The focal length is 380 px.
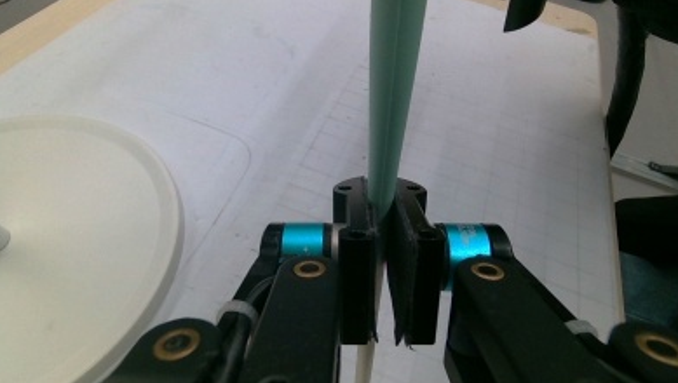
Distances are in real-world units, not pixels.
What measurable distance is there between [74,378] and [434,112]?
0.31 metres

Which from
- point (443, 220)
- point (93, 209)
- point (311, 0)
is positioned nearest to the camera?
point (93, 209)

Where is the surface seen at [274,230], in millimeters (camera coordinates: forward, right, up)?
(87, -15, -9)

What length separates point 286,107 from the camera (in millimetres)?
325

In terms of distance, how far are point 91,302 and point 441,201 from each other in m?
0.23

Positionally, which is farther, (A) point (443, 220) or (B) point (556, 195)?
(B) point (556, 195)

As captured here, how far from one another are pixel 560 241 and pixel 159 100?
334mm

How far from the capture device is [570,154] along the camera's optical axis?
1.086 feet

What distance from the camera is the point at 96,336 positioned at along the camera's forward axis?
0.20m

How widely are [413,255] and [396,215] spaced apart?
16 mm

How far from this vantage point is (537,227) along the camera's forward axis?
0.925 feet

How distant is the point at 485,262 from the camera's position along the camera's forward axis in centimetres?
7.3

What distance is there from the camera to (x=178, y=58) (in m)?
0.35

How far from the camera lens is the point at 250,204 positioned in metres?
0.27

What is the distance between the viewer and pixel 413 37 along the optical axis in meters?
0.07

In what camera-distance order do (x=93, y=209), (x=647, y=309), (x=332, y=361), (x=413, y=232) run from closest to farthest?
(x=332, y=361), (x=413, y=232), (x=93, y=209), (x=647, y=309)

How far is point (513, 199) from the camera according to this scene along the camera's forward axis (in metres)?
0.29

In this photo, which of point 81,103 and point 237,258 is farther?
point 81,103

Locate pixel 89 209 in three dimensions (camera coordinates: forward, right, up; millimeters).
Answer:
(239, -158, -12)

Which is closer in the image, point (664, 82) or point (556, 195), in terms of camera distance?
point (556, 195)

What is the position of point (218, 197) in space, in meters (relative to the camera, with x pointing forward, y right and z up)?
(0.266, -0.084, -0.004)

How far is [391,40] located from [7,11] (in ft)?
6.17

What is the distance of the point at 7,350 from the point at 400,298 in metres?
0.21
